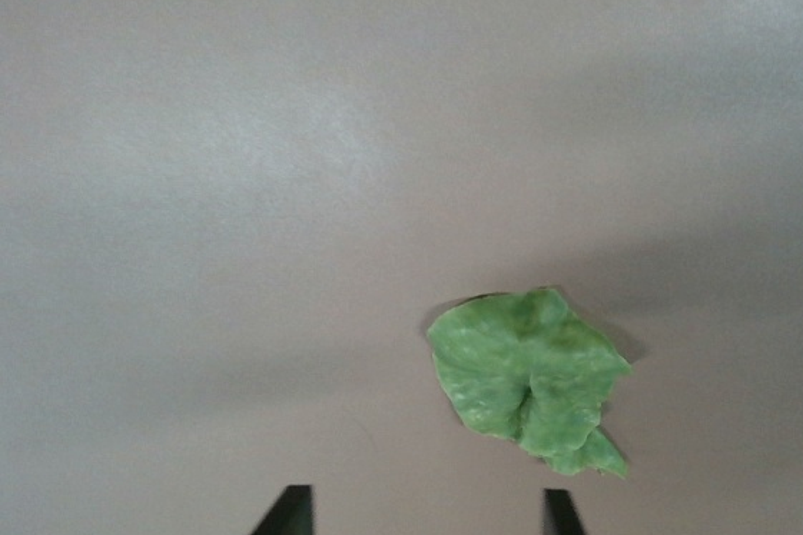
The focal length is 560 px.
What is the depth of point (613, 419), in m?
0.33
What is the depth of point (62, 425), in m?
0.35
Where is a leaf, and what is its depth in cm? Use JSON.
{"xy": [533, 378], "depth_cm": 30.9}
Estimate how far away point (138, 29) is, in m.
0.27
